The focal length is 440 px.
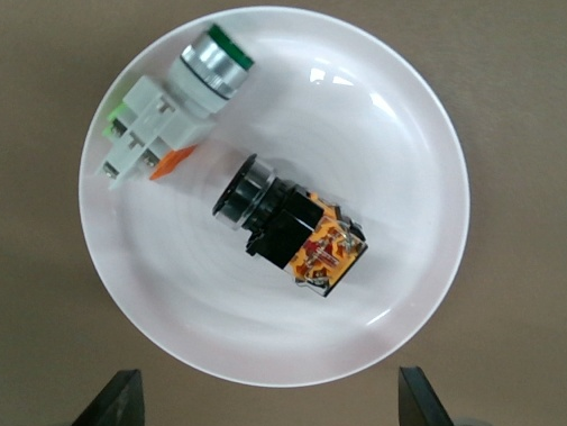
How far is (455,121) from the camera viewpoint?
0.201 metres

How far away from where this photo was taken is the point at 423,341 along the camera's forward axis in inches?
9.16

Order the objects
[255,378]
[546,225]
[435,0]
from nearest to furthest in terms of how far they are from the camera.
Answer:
1. [435,0]
2. [546,225]
3. [255,378]

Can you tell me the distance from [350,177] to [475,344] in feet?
0.378

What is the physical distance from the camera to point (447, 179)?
0.651ft

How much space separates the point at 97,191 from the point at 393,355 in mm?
178

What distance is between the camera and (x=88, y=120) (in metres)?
0.221

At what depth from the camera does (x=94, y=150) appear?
206 mm

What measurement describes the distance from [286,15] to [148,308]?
0.530ft

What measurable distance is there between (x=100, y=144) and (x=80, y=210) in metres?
0.035

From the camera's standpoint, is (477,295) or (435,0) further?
(477,295)

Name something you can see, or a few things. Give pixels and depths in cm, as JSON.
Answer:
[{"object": "plate", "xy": [398, 159], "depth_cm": 20.5}, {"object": "switch", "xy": [166, 105], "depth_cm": 17.9}]

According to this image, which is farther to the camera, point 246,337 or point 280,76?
point 246,337

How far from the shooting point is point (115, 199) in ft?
0.723

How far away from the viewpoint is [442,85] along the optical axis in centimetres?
19.8

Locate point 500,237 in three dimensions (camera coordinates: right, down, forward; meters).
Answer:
(0.109, 0.012, 0.213)

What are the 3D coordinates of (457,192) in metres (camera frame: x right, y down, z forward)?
(0.080, -0.009, 0.197)

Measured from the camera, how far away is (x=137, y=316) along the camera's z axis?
0.230 metres
